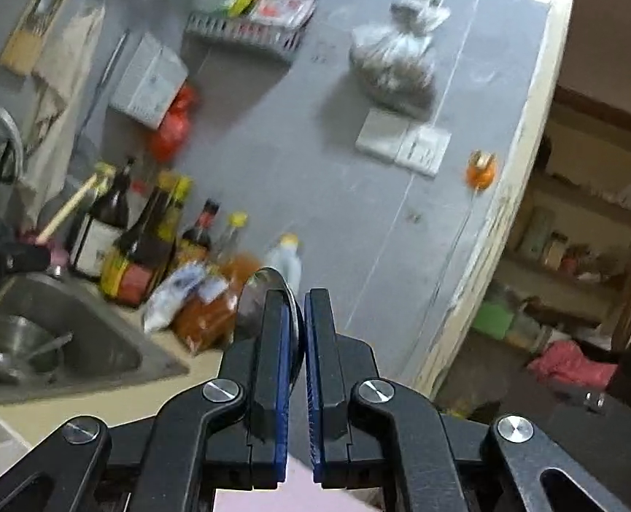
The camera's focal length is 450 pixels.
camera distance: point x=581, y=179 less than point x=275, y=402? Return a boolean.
false

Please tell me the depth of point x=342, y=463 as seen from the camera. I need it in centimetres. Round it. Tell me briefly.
The camera is 7 cm from point x=342, y=463.

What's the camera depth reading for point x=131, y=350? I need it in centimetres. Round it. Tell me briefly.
67 cm from the camera.

